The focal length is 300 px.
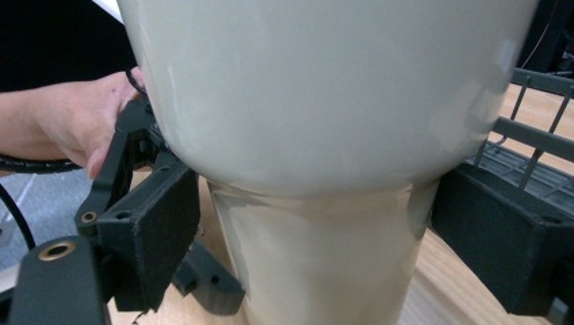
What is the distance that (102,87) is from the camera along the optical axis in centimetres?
18.2

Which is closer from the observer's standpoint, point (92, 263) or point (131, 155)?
point (92, 263)

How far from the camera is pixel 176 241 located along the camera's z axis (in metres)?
0.077

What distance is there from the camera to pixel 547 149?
0.440ft

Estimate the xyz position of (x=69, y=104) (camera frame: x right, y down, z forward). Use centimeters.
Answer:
(-13.6, -3.6, 18.3)

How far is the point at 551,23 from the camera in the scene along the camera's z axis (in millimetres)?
1233

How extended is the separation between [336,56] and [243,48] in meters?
0.015

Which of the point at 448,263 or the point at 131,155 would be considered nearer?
the point at 131,155

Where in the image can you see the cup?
[325,136]

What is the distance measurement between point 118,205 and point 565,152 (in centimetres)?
17.3

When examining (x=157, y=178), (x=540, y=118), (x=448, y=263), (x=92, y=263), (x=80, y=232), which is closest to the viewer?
(x=92, y=263)

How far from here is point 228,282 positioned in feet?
0.384

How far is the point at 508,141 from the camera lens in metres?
0.328

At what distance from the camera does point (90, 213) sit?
0.121 meters

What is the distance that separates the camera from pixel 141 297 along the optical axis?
6.4 centimetres

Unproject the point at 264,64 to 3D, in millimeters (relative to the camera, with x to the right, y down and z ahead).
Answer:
(-3, -16, 47)

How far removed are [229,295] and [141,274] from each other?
2.40 inches
